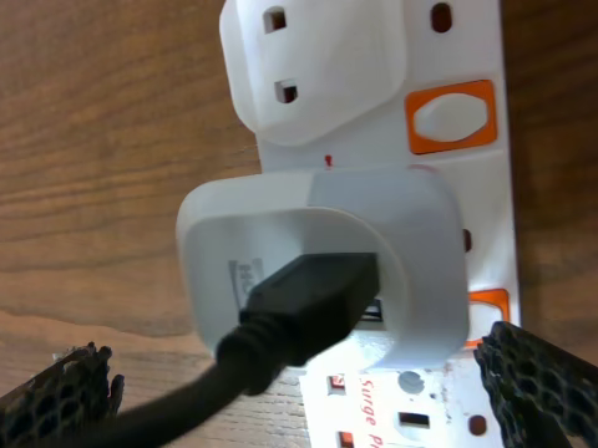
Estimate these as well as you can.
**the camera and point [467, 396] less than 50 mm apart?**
no

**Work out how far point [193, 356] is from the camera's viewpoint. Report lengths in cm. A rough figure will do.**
18 cm

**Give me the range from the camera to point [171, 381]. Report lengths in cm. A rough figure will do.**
19 cm

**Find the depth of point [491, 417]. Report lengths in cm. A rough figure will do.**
9 cm

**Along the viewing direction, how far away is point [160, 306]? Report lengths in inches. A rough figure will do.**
7 in

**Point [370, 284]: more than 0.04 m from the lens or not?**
yes

